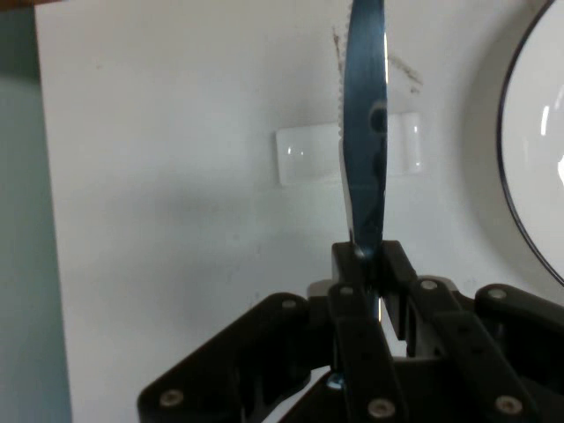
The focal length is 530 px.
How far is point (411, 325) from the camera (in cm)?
14.7
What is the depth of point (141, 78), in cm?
31.0
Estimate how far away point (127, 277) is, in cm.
32.0
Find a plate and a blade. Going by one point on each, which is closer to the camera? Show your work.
Plate: pixel (531, 109), depth ≈ 24.9 cm
Blade: pixel (365, 92), depth ≈ 16.6 cm
Comparison: 16.6 < 24.9
Closer: blade
